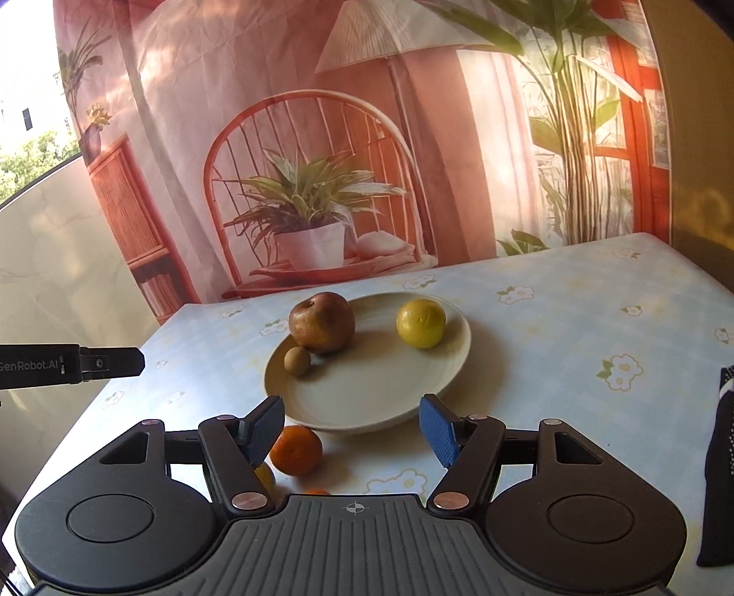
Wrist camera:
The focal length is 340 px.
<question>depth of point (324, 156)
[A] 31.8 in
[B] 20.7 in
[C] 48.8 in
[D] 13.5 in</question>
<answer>[B] 20.7 in</answer>
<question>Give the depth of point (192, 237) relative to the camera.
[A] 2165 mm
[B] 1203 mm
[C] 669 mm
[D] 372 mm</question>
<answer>[C] 669 mm</answer>
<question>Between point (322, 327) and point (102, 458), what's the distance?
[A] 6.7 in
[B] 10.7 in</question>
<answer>[B] 10.7 in</answer>
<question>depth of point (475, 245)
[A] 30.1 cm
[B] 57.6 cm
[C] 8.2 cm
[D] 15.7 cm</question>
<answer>[B] 57.6 cm</answer>
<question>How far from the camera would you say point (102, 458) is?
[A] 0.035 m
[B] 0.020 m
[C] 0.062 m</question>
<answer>[C] 0.062 m</answer>
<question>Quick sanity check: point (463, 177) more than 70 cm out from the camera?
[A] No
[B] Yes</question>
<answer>[A] No</answer>
